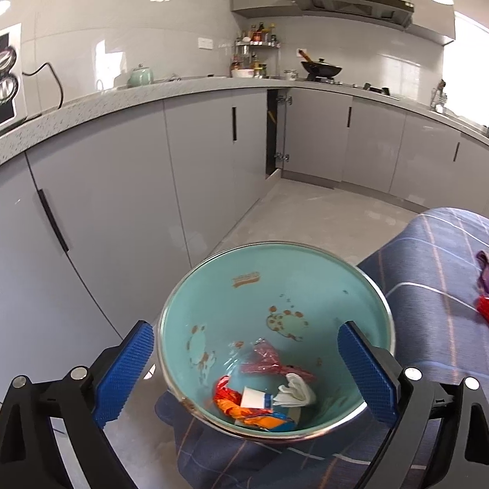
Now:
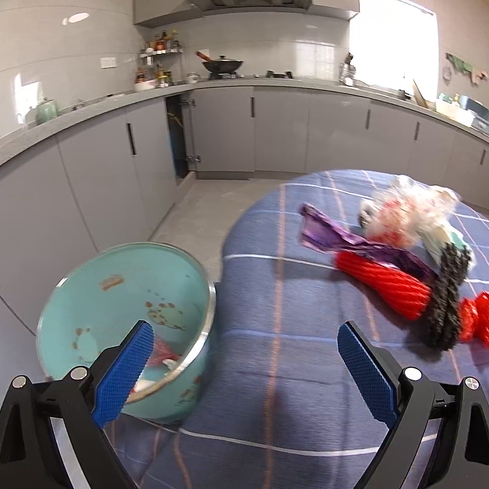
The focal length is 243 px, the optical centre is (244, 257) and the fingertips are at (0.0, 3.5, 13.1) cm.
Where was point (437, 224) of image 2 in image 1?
out of view
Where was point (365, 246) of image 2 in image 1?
out of view
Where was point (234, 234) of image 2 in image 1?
[400, 259]
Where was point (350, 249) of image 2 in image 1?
out of view
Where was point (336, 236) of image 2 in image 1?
out of view
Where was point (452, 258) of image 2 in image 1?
out of view
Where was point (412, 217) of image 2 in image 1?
out of view
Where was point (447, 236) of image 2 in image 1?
out of view
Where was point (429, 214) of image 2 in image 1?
out of view
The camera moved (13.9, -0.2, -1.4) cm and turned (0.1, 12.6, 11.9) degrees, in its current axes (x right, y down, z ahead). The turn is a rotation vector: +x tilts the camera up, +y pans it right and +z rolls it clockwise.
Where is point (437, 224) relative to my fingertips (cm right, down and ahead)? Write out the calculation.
Match in image 1: out of view, so can't triangulate
Depth ≈ 22.0 cm
Right of the camera ≈ 23.0 cm
Down from the camera ≈ -4.0 cm
Offset = (right, down, depth) − fingertips = (23.0, -4.0, 22.0) − (0.0, 3.5, 13.1) = (23.0, -7.5, 8.9) cm
Between the fingers? no
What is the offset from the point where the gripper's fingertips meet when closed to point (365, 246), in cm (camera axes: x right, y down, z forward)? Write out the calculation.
Match in image 1: out of view, so can't triangulate
Depth ≈ 21.4 cm
Right of the camera ≈ 11.6 cm
Down from the camera ≈ -1.1 cm
Offset = (right, down, depth) − fingertips = (11.6, -1.1, 21.4) − (0.0, 3.5, 13.1) = (11.6, -4.6, 8.3) cm
Between the fingers? no
